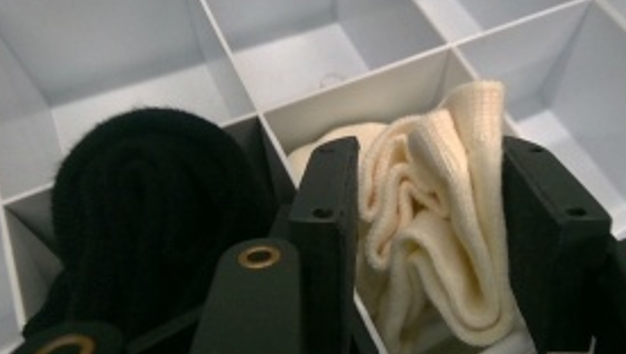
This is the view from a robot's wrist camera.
1. Of the rolled black sock at x=148, y=189 and the spot at x=602, y=232, is the latter farther from the camera?
No
2. Compute the depth of the folded cream sock at x=438, y=218 in camera coordinates.
The folded cream sock at x=438, y=218 sits about 3.6 in away.
3. So how far is the folded cream sock at x=438, y=218 from the rolled black sock at x=148, y=189?
About 2.1 in apart.
4. The spot at x=602, y=232 and the spot at x=193, y=12: distance?
roughly 6.1 in
